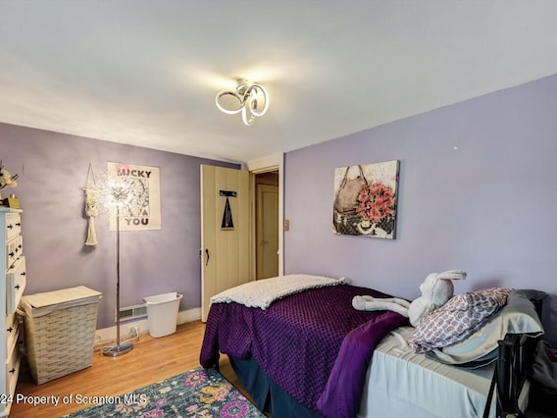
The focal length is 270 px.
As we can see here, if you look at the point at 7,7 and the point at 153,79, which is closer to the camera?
the point at 7,7

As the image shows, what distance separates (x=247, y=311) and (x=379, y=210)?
1.39 metres

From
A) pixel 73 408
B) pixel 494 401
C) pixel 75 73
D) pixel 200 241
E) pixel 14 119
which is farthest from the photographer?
pixel 200 241

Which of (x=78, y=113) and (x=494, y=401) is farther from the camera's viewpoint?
(x=78, y=113)

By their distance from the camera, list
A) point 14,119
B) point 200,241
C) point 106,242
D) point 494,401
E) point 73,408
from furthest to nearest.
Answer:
point 200,241 > point 106,242 > point 14,119 > point 73,408 > point 494,401

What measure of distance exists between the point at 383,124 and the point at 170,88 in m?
1.72

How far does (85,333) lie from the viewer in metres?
2.49

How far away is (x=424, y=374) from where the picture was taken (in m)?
1.22

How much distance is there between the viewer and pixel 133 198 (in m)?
3.19

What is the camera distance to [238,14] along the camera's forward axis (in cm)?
111

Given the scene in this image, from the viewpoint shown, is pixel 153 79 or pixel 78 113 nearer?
pixel 153 79

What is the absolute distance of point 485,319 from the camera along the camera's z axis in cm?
117

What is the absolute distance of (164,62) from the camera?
1.46 meters

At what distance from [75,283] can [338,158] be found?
295 cm

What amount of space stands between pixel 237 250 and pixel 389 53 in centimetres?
299

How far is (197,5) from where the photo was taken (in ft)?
3.49

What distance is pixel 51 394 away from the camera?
215 cm

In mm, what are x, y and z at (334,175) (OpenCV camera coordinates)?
(585, -349, 2773)

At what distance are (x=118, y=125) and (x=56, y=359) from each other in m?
2.05

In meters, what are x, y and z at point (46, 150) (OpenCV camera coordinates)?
(-2.20, -0.56, 2.69)

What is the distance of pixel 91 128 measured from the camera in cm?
262

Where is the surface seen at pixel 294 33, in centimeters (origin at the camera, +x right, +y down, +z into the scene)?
(7, -78, 121)

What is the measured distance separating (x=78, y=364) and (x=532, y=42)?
12.5 feet
